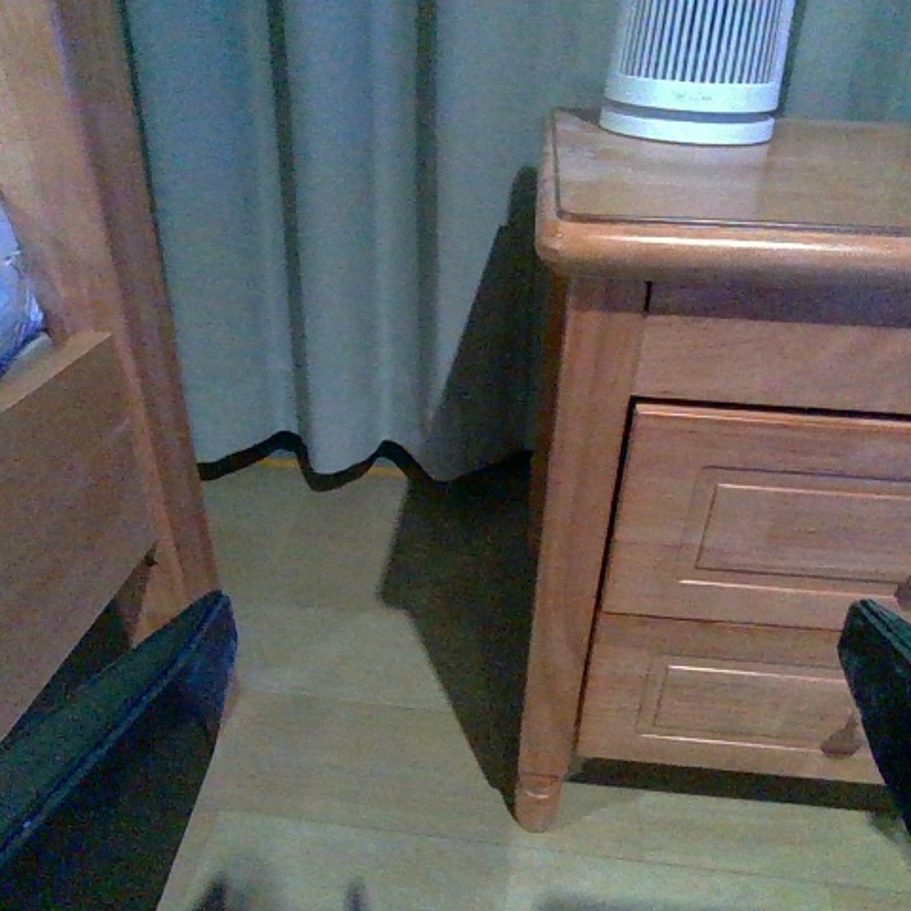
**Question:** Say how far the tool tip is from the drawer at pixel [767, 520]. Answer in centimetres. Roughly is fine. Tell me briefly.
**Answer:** 35cm in a straight line.

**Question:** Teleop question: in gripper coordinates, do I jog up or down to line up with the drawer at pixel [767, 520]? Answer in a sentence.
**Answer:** Go down.

